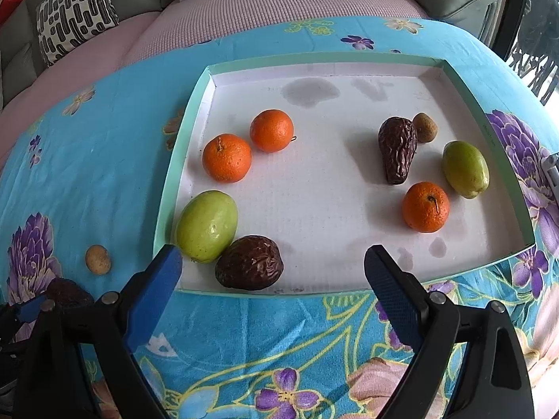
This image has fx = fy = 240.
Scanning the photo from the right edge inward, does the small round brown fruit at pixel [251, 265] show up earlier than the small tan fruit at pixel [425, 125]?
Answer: No.
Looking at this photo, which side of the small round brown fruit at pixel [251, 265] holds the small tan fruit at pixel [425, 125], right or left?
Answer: Right.
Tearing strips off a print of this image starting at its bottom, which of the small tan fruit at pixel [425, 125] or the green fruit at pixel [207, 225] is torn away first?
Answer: The green fruit.
